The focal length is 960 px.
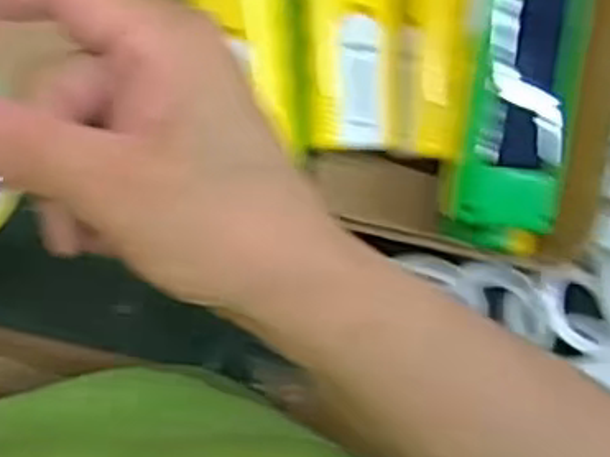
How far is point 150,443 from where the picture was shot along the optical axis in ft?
1.002

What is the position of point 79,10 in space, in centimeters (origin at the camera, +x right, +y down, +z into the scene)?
(-6.1, -5.9, 25.2)

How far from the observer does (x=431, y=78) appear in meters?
0.439

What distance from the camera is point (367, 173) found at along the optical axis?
0.464 m

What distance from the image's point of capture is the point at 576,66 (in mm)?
419

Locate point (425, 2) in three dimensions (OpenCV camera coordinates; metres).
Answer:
(0.052, -0.101, 0.440)

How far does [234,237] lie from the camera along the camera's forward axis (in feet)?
0.827

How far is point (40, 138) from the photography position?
0.240 meters

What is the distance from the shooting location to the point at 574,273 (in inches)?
18.88

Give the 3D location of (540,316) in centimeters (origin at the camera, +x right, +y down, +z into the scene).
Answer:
(10.9, 4.2, 47.6)

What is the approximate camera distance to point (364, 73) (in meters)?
0.430

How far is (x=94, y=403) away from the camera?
33.5cm
